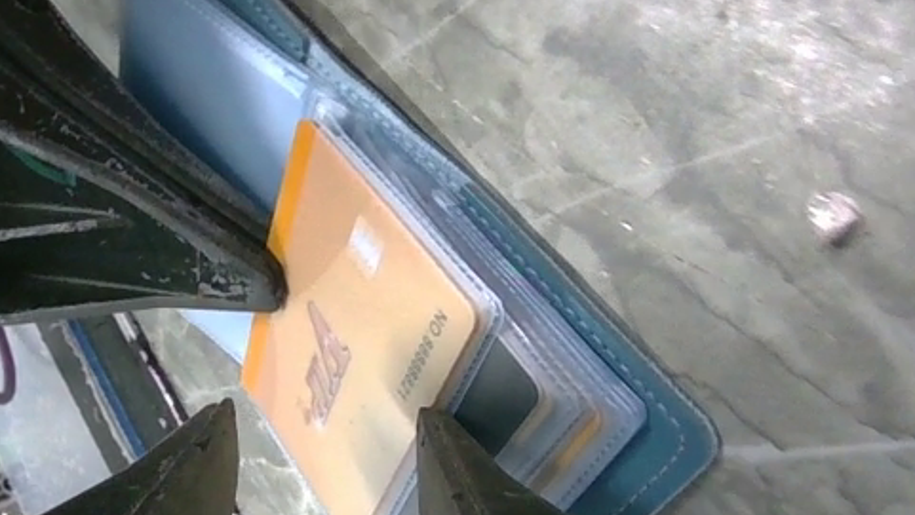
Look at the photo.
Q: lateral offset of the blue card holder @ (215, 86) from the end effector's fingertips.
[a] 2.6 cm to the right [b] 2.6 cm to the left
b

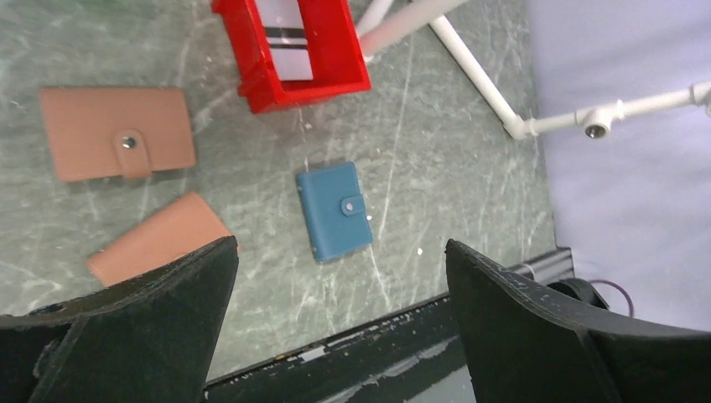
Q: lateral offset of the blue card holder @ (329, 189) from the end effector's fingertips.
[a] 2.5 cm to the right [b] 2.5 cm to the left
b

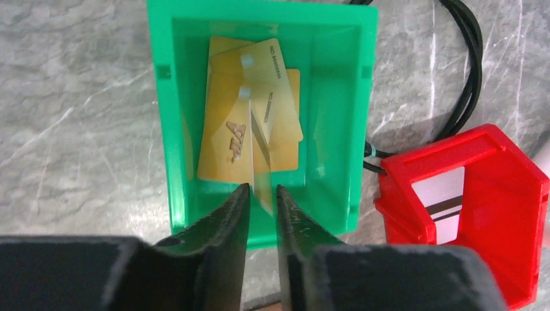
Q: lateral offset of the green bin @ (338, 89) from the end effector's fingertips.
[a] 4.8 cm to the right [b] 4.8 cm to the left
a

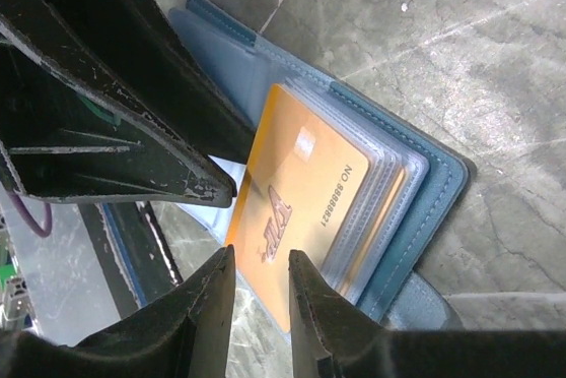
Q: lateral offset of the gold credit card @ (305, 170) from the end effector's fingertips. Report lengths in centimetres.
1.6 cm to the right

